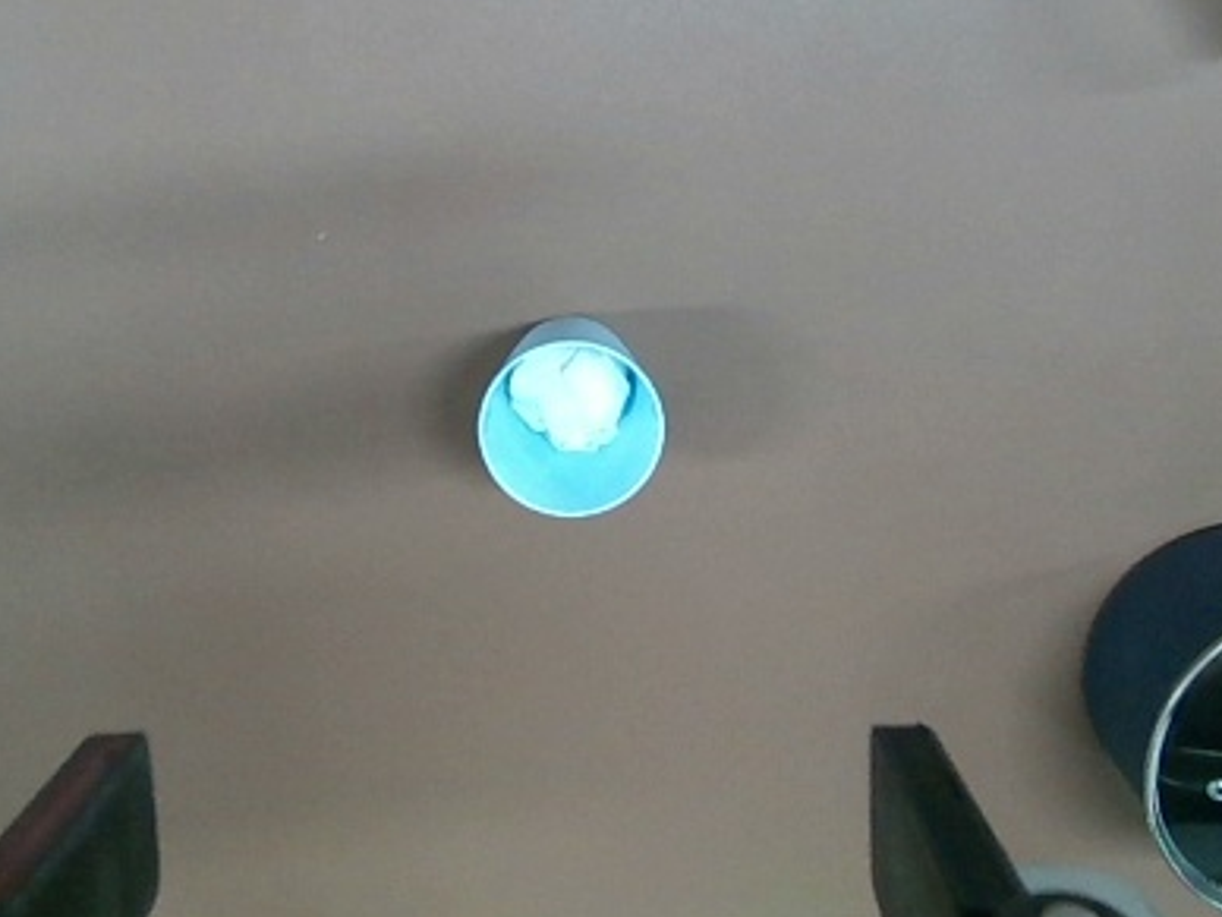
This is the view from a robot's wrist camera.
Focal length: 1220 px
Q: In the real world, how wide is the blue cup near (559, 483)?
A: around 8.3 cm
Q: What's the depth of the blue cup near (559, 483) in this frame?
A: around 54.4 cm
